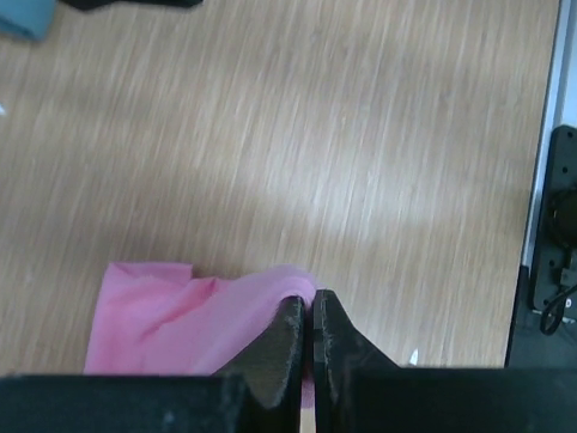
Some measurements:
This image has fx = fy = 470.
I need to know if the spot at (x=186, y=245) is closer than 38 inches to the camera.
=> Yes
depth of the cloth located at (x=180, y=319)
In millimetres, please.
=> 389 millimetres
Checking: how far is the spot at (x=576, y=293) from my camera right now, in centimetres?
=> 45.1 centimetres
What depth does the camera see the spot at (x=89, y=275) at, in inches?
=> 15.9 inches
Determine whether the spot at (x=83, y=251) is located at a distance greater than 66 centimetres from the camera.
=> No
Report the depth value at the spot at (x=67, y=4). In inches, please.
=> 7.6 inches
